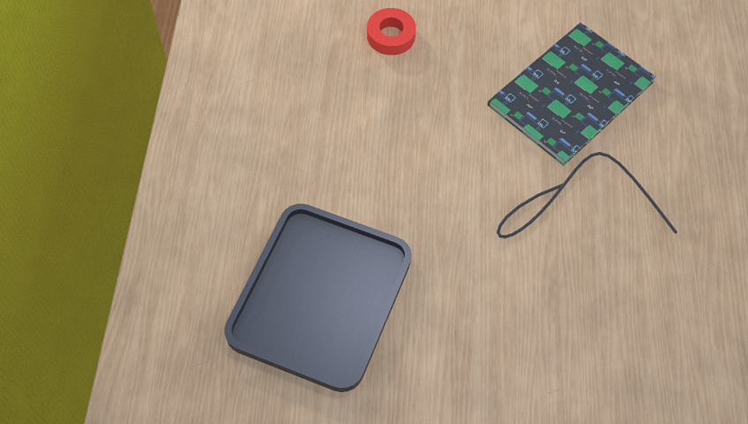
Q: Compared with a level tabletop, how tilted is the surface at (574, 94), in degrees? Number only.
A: 0
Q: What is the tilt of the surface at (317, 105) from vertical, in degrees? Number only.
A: 90
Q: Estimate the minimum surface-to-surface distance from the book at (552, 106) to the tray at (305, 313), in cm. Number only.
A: 22
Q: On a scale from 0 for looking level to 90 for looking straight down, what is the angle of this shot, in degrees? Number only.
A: 61
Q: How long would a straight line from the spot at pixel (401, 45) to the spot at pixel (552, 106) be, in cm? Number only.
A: 21
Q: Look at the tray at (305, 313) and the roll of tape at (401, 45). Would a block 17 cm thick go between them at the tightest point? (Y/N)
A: Y.
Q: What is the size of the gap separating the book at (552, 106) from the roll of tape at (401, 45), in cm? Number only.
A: 13
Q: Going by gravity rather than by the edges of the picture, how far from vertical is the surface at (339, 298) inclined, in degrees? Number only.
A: 90
